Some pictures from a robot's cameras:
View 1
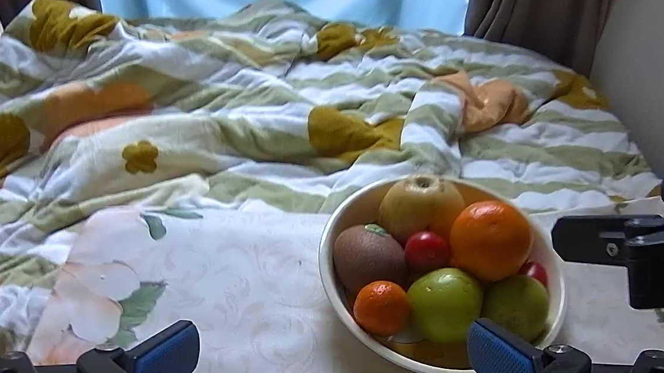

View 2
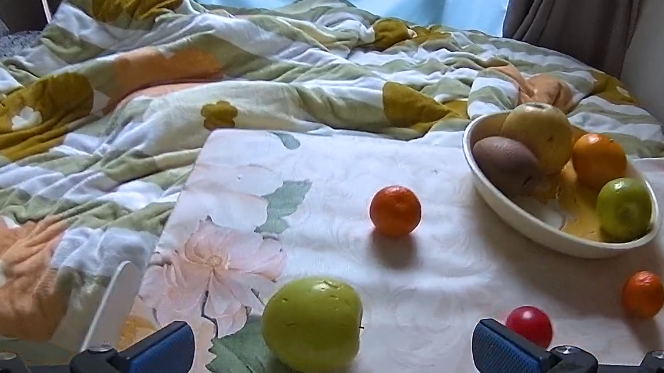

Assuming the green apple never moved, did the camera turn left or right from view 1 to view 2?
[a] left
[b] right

b

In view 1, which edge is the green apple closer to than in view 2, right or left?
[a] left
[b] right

b

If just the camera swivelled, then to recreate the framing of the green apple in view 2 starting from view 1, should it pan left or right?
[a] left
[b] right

b

